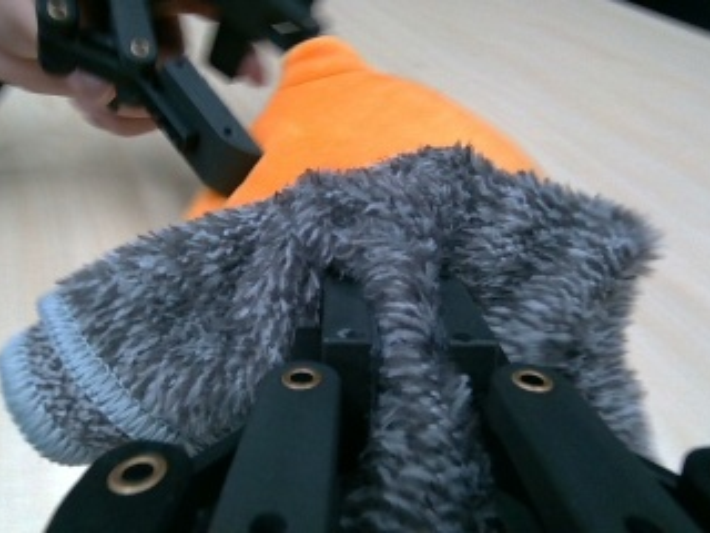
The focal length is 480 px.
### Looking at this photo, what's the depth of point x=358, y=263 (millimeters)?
84

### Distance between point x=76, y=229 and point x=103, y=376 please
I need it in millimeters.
219

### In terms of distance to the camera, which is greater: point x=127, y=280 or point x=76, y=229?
point x=76, y=229

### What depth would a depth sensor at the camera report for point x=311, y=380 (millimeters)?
68

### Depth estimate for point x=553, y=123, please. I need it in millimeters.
336

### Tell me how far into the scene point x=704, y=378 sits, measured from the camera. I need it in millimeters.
201

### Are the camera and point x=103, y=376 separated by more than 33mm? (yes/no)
yes

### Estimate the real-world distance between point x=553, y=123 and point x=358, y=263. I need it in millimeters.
303

